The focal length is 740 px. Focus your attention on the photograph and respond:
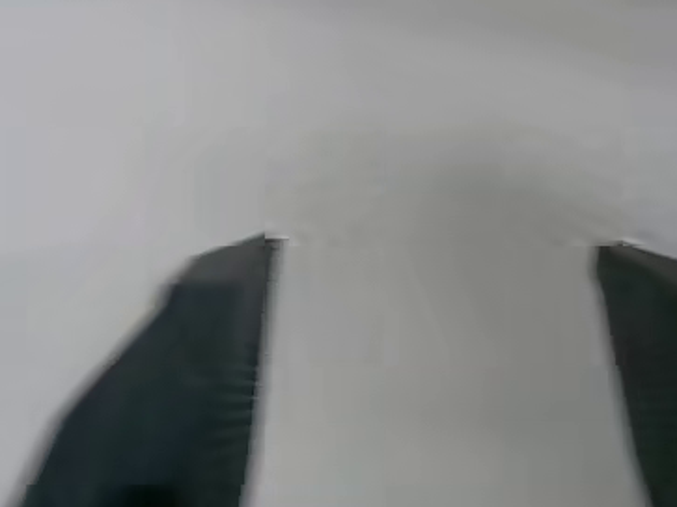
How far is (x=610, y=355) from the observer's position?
99 mm

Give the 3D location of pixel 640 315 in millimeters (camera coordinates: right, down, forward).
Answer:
(35, 7, 85)

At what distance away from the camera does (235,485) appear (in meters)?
0.076

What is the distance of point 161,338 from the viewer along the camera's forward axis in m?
0.073

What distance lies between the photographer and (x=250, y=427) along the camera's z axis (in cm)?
8.1

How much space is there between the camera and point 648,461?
8.1 cm

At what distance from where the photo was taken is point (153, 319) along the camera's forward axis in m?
0.075

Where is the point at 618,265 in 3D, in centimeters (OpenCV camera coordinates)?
(3.6, 0.2, 9.2)

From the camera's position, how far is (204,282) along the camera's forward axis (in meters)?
0.080

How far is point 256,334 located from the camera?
0.082 meters

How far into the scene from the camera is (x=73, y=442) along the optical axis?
0.065 m
